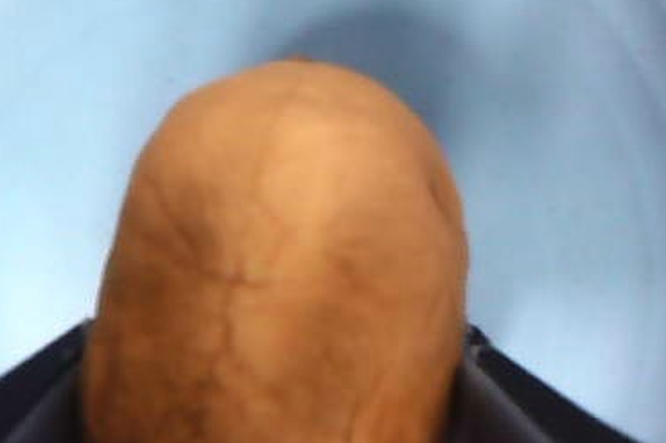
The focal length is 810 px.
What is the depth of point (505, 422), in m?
0.10
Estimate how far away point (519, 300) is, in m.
0.15
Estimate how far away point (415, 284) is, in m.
0.10
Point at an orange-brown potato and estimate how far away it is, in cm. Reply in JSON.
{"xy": [277, 345], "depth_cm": 9.2}
